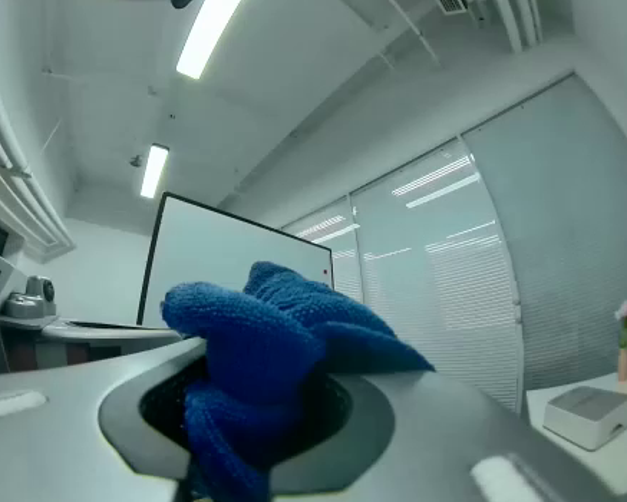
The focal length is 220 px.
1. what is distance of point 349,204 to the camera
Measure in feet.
7.7 feet
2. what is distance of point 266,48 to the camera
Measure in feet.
5.0 feet
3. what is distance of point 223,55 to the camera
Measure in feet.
4.8 feet
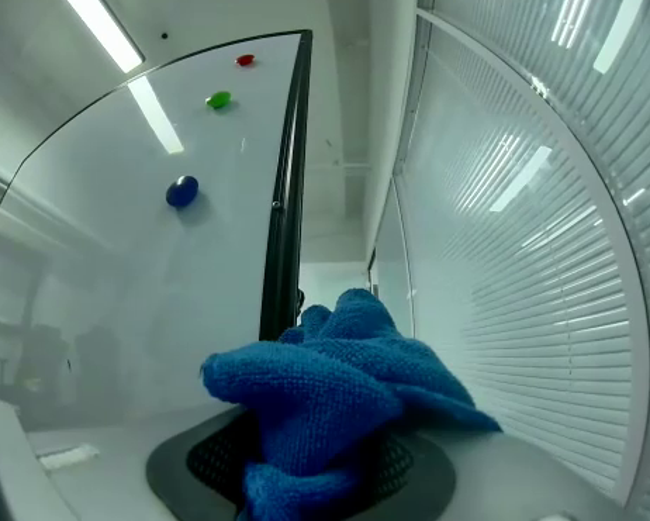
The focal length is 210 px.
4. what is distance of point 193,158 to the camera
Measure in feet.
0.6 feet
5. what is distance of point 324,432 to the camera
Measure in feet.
0.2 feet
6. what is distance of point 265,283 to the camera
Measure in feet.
0.4 feet
